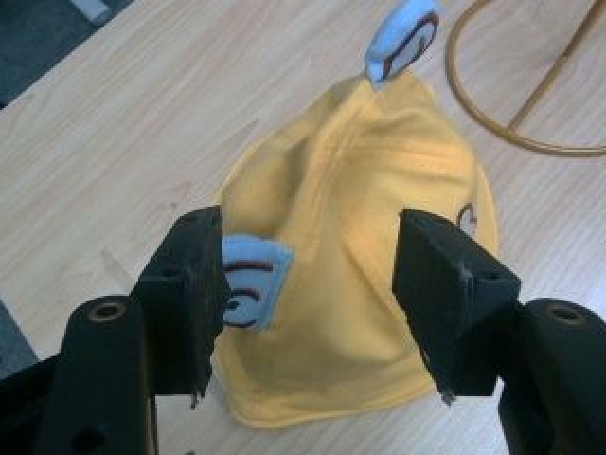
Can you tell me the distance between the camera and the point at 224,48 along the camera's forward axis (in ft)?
1.160

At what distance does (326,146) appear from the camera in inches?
6.33

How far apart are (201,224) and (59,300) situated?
254 millimetres

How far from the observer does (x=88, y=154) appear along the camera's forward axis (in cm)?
33.1

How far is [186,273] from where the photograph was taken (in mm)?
74

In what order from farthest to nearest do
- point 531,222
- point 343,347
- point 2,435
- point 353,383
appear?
point 531,222 → point 353,383 → point 343,347 → point 2,435

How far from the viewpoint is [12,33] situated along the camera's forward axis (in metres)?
1.294

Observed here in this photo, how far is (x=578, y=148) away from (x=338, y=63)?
18.1 cm

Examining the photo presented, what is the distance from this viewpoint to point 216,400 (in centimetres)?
25.4

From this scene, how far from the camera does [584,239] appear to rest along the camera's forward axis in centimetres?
26.7

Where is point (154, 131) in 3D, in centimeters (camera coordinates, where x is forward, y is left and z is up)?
(33.2, 12.3, 7.9)

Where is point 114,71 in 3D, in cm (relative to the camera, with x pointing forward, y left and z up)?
(36.0, 17.1, 14.2)

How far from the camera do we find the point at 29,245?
308mm

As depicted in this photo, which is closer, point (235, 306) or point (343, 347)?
point (235, 306)

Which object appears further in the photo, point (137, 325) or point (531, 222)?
point (531, 222)

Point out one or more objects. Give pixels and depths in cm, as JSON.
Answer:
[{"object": "hat", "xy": [355, 275], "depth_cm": 18.1}]

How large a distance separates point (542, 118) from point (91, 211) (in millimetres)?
339

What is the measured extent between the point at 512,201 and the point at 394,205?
0.138 metres
